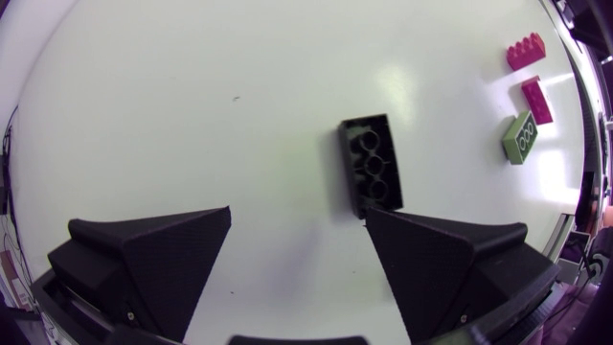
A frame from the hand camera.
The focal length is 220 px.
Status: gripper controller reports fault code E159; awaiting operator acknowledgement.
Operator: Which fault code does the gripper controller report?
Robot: The gripper controller reports fault code E159.
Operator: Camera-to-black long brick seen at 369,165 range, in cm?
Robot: about 13.2 centimetres
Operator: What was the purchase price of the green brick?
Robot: The photo cannot show its price.
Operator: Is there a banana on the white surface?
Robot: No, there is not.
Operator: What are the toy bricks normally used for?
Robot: Building toy structures.
